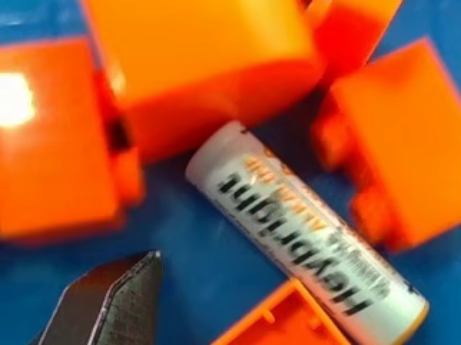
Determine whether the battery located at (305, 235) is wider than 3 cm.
no
